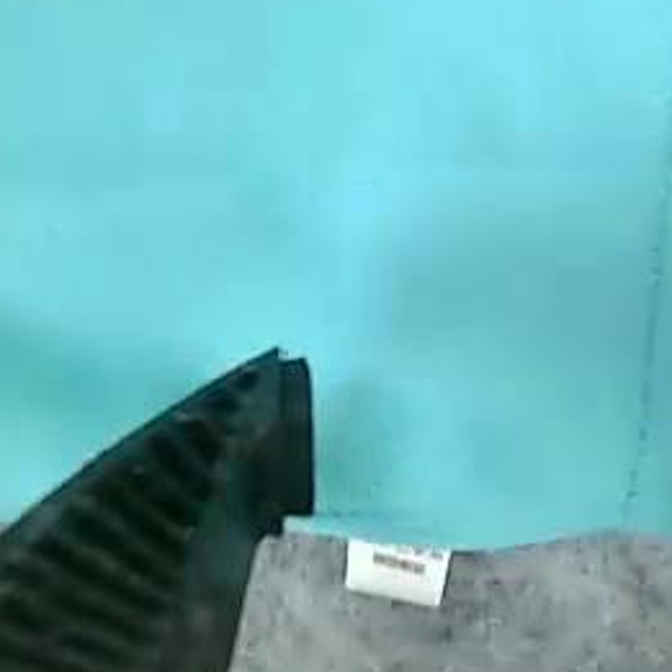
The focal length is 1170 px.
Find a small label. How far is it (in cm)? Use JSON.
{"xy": [397, 570], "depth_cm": 16.7}
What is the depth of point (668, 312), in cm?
15.4
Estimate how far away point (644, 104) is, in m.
0.14
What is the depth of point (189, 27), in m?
0.14
